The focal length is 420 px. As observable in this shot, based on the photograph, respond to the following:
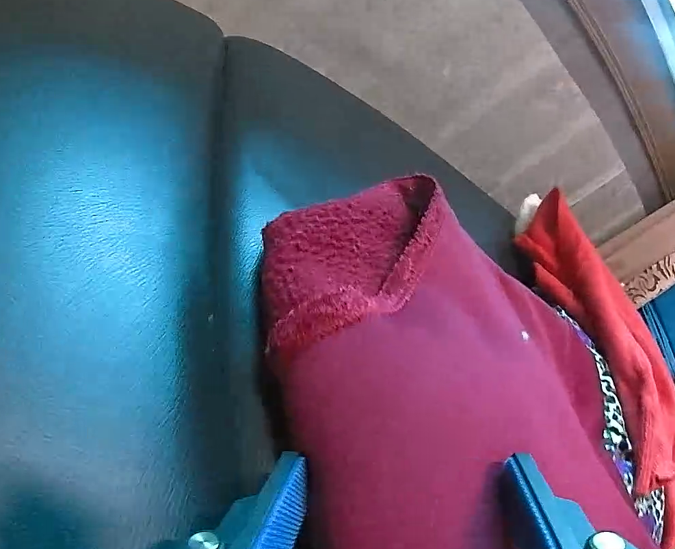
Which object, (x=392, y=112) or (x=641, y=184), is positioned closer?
(x=392, y=112)

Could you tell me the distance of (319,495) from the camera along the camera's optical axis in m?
0.108

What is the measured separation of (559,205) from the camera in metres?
0.489

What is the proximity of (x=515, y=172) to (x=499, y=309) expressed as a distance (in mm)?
667

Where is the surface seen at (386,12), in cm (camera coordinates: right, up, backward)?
(4.9, 36.2, -49.8)

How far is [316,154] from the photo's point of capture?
0.304 m

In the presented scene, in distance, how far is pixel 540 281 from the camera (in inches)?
17.33

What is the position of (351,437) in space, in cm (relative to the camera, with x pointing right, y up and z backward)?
(0.3, -4.6, -11.3)

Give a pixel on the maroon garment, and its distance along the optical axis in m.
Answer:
(416, 390), 0.122 m

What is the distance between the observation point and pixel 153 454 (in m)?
0.118

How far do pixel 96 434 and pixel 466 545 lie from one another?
114 millimetres

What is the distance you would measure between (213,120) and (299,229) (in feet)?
0.411

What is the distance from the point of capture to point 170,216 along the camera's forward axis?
0.181 meters

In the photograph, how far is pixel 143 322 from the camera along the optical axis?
144mm

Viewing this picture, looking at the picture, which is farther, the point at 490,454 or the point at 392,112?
the point at 392,112

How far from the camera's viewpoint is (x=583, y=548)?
0.210 ft

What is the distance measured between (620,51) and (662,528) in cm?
71.3

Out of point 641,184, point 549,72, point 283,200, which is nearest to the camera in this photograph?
point 283,200
